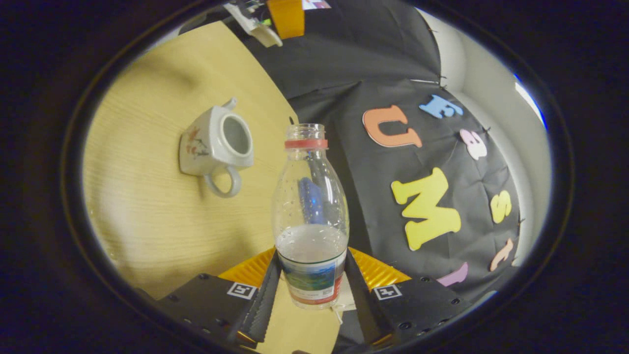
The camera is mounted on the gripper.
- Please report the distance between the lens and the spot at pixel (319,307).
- I'd say 4.7 inches.
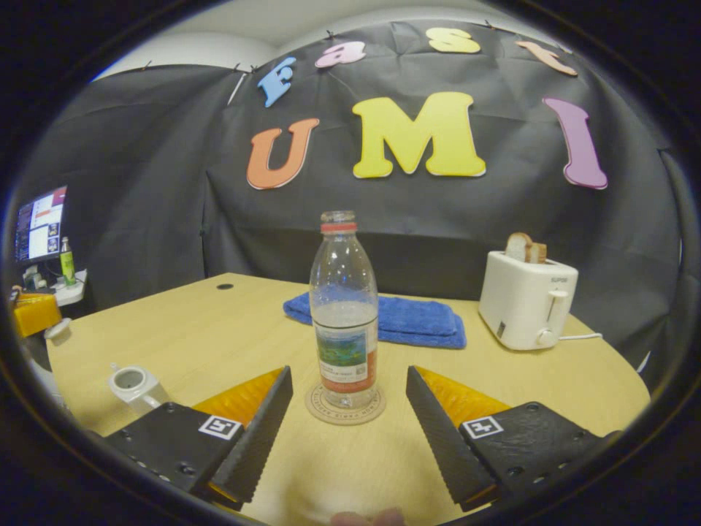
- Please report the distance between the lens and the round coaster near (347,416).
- I'd say 7.5 inches.
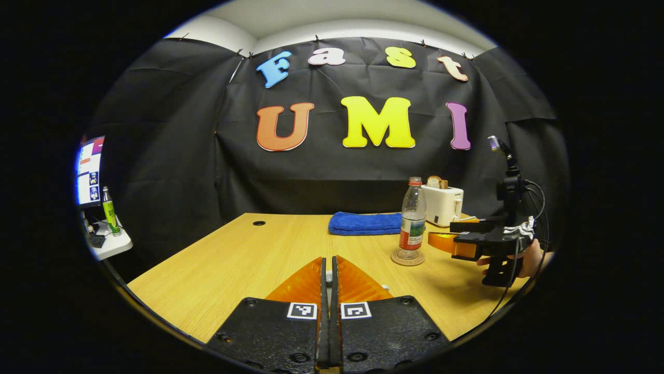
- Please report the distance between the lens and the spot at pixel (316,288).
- I'd say 3.6 inches.
